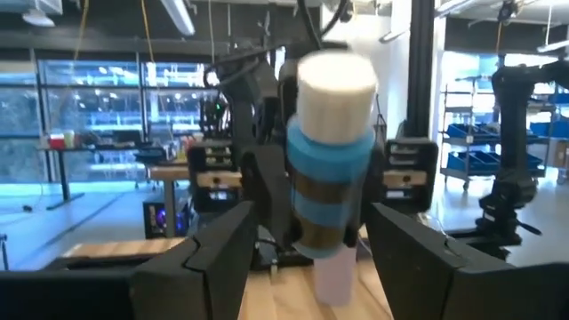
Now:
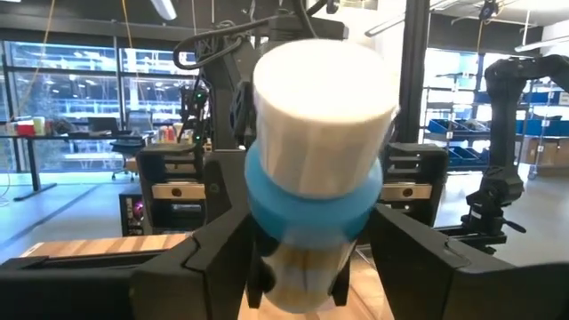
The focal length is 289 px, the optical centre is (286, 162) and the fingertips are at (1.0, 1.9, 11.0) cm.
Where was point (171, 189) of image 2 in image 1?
[212, 178]
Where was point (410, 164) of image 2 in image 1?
[408, 156]
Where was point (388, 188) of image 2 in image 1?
[390, 175]
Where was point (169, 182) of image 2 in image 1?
[210, 173]
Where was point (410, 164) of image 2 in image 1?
[408, 157]
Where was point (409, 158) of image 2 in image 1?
[408, 152]
